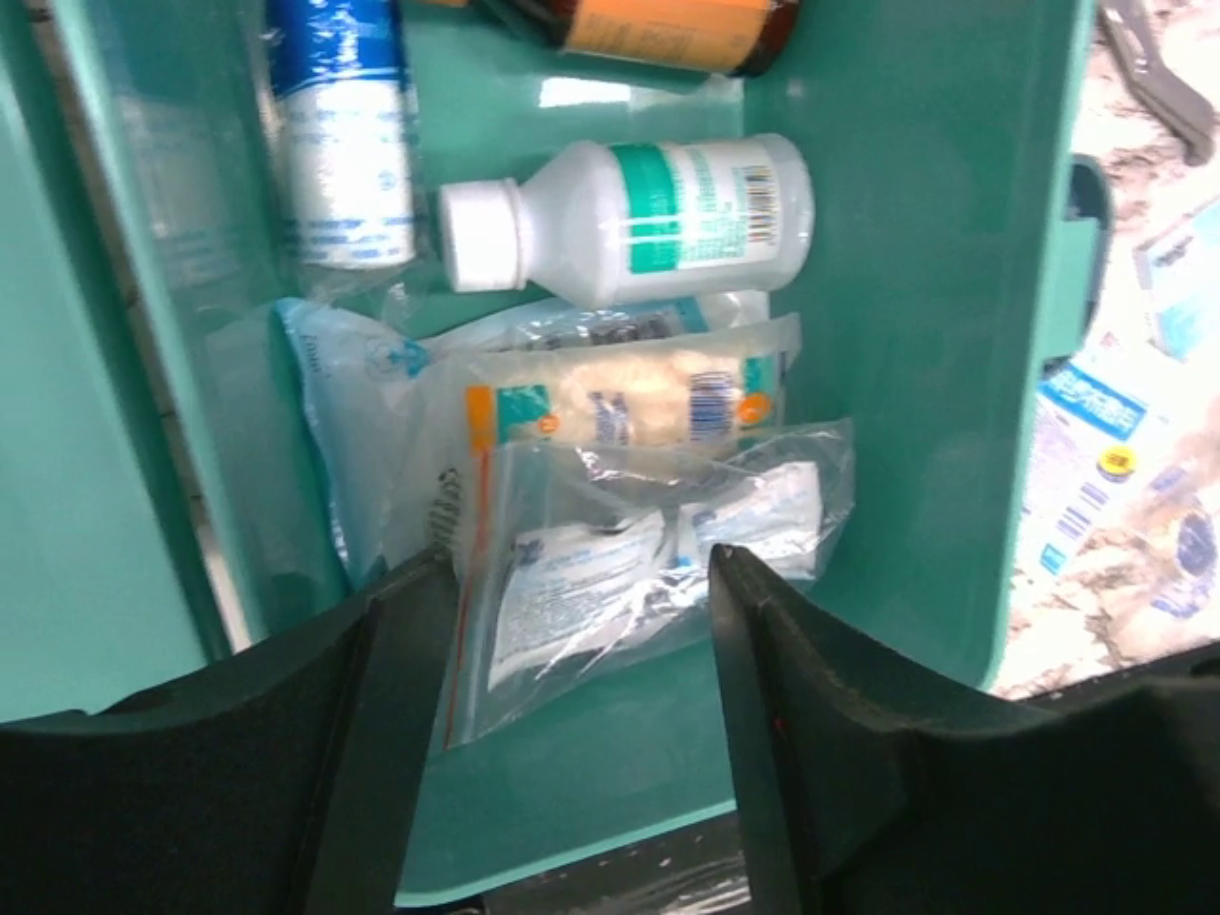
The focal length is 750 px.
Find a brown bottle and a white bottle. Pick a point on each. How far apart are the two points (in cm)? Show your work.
Brown bottle: at (717, 37), depth ≈ 19.0 cm
White bottle: at (620, 223), depth ≈ 19.1 cm
Difference across the image ≈ 5.4 cm
Depth difference = 19.1 - 19.0 = 0.1 cm
Total distance = √(difference across the image² + depth difference²) = √(5.4² + 0.1²) = 5.4 cm
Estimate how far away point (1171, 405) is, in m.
0.342
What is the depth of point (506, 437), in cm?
19.2
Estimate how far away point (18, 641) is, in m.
0.122
